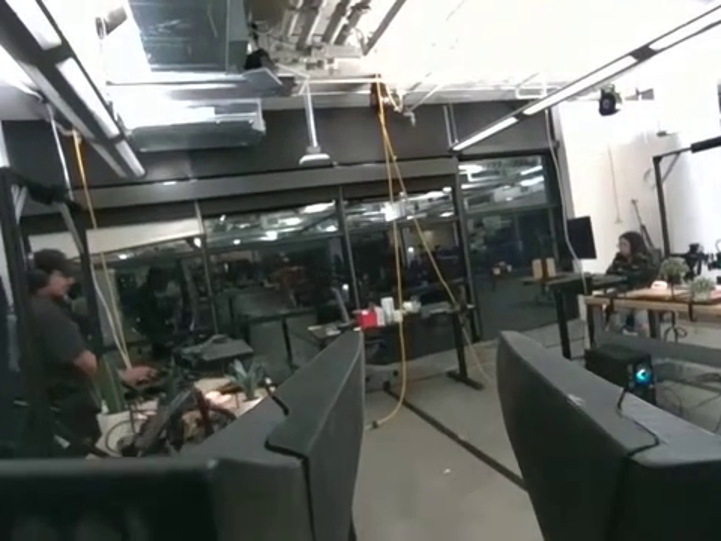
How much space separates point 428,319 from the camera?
4764 millimetres

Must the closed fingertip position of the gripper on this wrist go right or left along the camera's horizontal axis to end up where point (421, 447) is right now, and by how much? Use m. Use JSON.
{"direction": "right", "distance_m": 0.426}

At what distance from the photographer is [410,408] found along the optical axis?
171.21 inches

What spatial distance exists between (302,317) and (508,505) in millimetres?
2915

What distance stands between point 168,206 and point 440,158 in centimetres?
289.5

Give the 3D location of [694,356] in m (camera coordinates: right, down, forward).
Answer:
(2.101, 0.544, 2.907)

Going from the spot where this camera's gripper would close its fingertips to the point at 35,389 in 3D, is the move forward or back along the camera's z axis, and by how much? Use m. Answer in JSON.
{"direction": "forward", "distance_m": 1.477}

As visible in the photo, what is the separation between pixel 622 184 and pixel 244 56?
13.958 feet

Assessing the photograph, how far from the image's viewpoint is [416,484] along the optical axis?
9.820 feet

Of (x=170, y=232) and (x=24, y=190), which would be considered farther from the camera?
(x=170, y=232)

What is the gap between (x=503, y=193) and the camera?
544.2cm

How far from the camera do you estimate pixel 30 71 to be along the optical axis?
1952mm

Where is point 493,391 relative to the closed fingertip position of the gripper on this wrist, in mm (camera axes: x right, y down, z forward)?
(1188, 1074, 4239)

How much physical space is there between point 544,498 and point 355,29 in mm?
3686

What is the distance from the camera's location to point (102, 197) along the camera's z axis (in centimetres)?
488.9

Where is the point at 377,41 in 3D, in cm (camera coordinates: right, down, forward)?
(12.9, -164.2, 347.2)

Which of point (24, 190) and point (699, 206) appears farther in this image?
point (699, 206)

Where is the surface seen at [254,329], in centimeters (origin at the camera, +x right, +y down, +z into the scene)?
(-104.4, 59.0, 497.1)

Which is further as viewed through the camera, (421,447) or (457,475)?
(421,447)

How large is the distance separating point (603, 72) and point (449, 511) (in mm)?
2860

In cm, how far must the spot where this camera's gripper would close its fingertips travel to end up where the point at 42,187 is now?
220.8

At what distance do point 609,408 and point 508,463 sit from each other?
3.319 metres

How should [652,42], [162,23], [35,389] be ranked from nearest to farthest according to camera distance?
1. [35,389]
2. [162,23]
3. [652,42]

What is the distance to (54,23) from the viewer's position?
1696mm

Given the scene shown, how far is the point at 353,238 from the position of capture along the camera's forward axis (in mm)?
5197

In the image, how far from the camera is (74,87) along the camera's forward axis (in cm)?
218.4

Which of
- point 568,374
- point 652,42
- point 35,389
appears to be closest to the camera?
point 568,374
